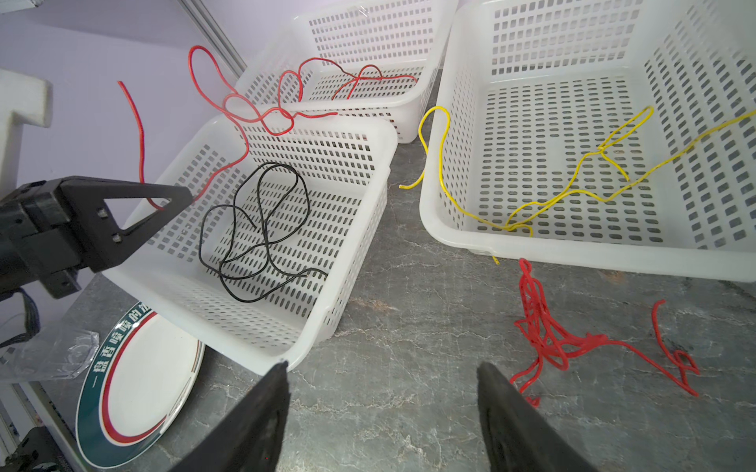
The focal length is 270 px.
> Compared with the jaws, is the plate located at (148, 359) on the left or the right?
left
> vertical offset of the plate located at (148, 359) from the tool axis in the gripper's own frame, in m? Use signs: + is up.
-0.236
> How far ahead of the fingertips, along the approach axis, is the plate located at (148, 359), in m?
0.196
